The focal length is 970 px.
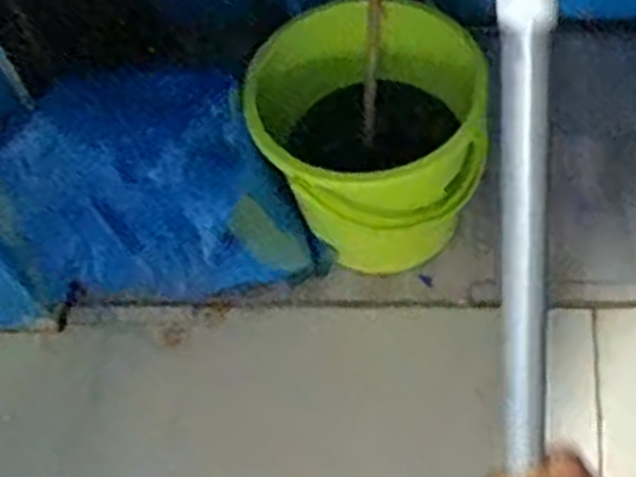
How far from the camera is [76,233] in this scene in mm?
1228

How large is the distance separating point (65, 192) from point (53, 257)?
0.12 meters

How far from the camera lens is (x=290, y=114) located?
1.41 m

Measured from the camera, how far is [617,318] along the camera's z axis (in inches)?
53.29

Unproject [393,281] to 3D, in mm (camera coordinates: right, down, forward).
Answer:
(114, 64, 1437)

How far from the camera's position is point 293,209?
4.437 ft

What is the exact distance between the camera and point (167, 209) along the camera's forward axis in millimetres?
1228

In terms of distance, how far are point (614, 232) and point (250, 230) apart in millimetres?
538

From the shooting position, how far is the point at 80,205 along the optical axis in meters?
1.19

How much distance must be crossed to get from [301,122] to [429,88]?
0.20 metres

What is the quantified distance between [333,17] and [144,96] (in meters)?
0.29

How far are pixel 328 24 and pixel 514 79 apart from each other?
944 mm

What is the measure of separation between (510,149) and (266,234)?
0.90m

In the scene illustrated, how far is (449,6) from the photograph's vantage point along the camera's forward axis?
1.45 meters

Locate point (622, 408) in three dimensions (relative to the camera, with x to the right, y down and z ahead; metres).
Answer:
(0.424, 0.238, 1.319)

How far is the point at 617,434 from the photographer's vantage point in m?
1.31

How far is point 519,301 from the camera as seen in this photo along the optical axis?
50.0cm

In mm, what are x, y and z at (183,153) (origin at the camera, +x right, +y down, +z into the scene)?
(-161, -105, 1215)
